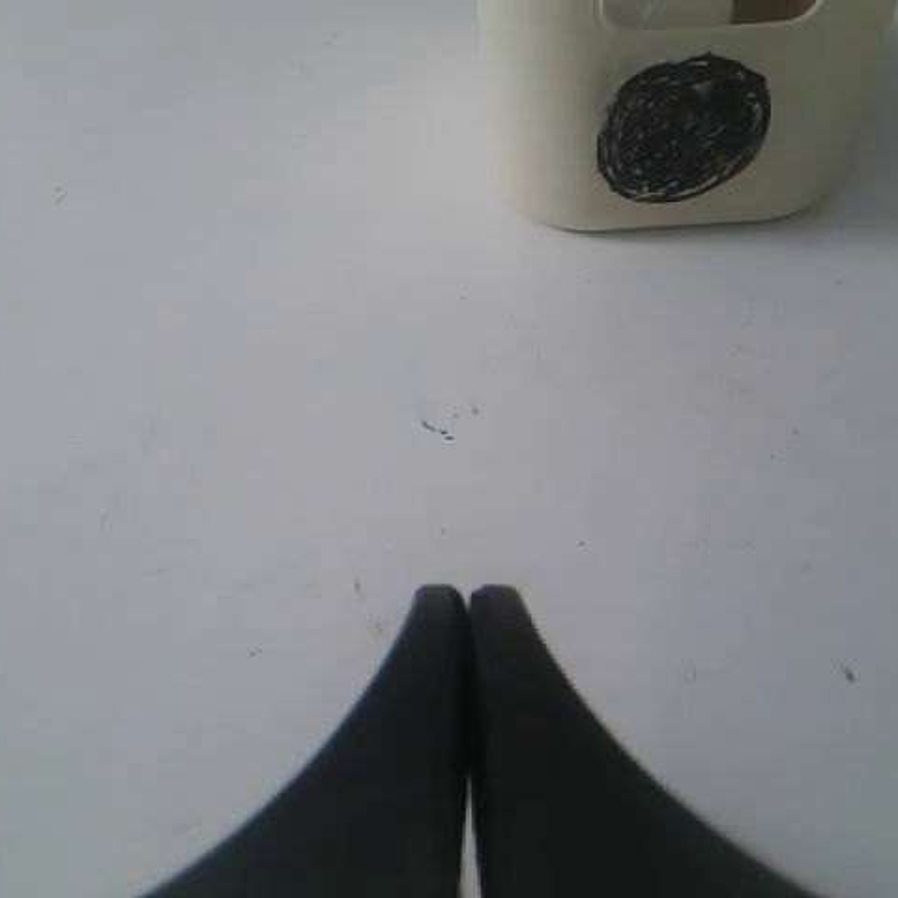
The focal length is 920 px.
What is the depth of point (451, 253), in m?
0.403
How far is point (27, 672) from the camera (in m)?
0.258
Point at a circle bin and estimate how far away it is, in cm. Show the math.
Location: (681, 113)
Edges: (494, 115), (861, 115)
Span in pixels = 861 - 494 = 367 px
Actual span ≈ 14.3 cm
Depth = focal length * actual span / span in pixels = 920 * 14.3 / 367 = 35.8 cm
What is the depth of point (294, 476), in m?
0.308
